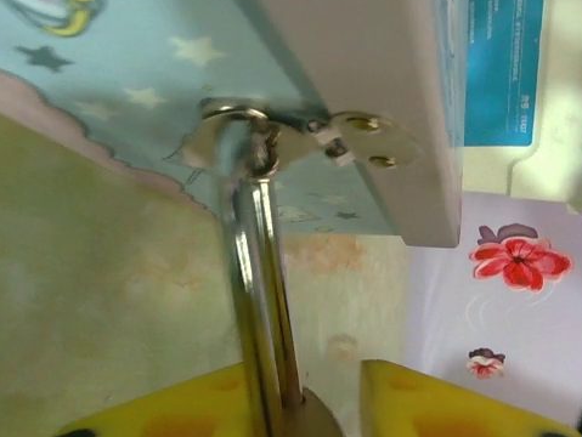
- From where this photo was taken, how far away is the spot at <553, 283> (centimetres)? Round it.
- It's 59 centimetres away.
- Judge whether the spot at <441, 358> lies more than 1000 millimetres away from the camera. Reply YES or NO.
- NO
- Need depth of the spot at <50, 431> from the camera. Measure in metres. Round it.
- I'd estimate 0.10 metres.
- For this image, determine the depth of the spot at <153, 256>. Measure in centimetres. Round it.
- I'd say 13 centimetres.
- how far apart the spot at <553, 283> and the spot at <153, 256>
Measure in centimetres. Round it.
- Approximately 60 centimetres.
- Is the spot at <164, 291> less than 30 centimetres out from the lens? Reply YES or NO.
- YES
